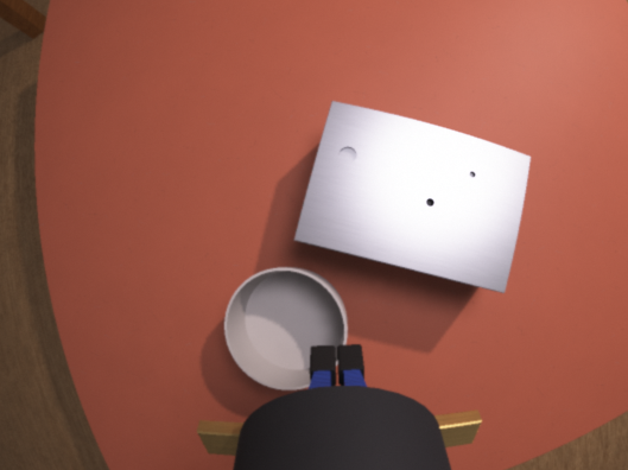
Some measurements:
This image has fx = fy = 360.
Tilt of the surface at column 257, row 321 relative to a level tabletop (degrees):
0
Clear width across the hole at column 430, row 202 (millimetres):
8
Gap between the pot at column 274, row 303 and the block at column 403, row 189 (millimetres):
24
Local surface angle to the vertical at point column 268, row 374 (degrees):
2
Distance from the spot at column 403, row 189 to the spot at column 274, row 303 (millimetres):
173
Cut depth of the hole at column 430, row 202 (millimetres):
15
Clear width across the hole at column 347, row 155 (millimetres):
15
